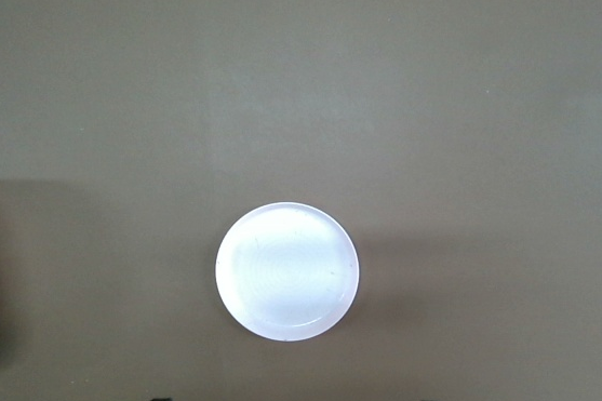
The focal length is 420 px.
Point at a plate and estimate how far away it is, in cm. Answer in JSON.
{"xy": [286, 262], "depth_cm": 55.7}
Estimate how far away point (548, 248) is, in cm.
56.5
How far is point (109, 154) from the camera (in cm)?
52.3
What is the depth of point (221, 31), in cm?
49.8
